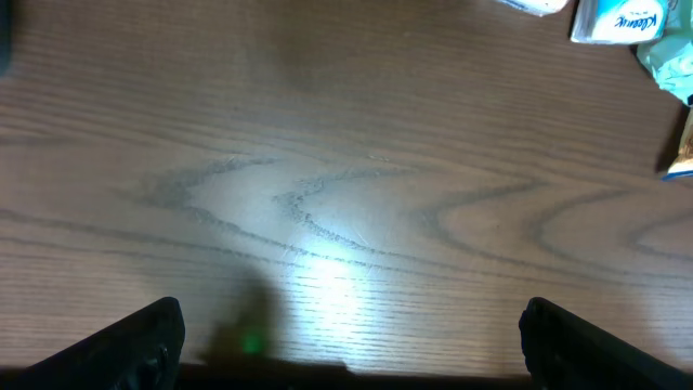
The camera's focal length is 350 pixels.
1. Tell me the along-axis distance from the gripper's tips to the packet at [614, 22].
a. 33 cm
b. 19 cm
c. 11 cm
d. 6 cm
b.
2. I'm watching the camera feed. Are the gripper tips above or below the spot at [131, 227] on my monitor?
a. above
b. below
b.
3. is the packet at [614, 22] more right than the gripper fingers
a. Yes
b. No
a.
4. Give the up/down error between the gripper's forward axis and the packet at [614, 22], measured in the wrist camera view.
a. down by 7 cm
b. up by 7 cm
b.
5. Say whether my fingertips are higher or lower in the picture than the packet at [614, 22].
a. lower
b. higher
a.
